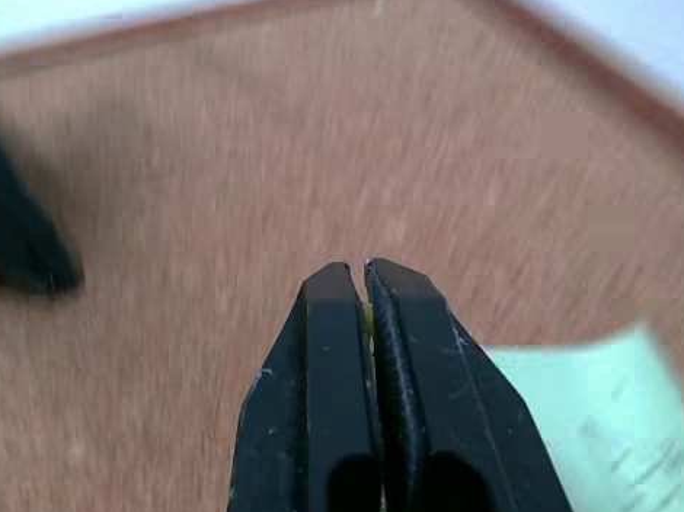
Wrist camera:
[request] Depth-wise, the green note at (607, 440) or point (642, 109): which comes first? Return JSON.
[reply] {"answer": "green note at (607, 440)"}
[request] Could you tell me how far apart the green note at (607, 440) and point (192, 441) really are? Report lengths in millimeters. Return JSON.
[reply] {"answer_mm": 74}
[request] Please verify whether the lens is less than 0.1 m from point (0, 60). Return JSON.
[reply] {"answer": false}
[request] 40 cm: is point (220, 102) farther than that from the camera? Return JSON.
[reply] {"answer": false}
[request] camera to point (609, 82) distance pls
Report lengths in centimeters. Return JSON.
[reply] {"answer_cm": 18.6}
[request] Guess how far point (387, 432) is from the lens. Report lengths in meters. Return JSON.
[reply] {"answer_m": 0.071}
